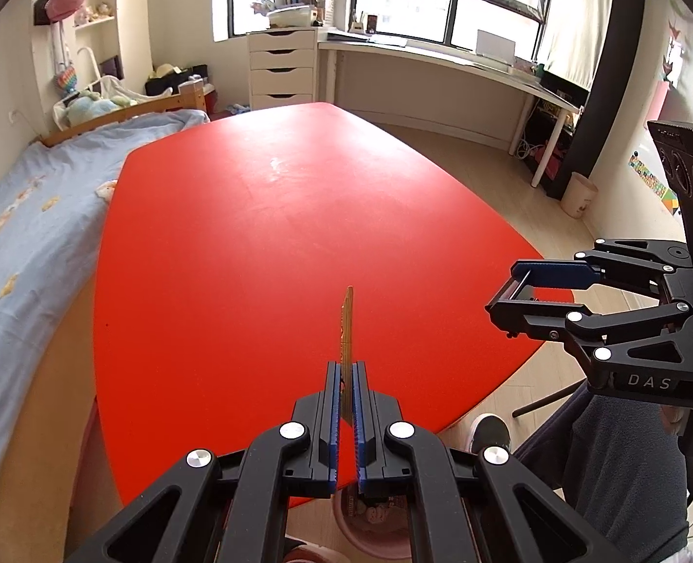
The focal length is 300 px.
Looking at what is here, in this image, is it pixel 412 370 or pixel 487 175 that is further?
pixel 487 175

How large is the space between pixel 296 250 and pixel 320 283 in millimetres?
51

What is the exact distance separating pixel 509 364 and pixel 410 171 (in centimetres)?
32.6

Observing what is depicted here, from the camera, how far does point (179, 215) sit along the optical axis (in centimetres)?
34.4

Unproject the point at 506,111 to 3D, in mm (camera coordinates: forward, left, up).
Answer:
(1631, -1109, 1207)

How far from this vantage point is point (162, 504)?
4.7 centimetres

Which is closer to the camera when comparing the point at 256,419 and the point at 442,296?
the point at 256,419

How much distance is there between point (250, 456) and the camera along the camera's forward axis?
0.214 feet

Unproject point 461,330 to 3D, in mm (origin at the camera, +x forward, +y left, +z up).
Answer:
(255, -104, -44)

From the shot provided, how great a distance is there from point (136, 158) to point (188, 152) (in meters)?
0.14

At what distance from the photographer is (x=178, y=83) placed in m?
1.41

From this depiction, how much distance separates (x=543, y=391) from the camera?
69.0 cm

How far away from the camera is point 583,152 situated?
119.6 centimetres

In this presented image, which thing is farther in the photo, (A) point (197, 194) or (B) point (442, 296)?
(A) point (197, 194)

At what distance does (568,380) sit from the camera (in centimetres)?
71.2

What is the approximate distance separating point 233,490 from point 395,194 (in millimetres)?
385

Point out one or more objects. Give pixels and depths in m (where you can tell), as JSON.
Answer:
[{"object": "desk", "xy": [440, 62], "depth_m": 1.077}, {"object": "blue cover", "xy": [17, 221]}, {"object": "pink bin", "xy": [373, 518], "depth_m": 0.450}, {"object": "red table", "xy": [270, 213], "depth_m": 0.350}]

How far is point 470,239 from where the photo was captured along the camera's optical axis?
341 millimetres
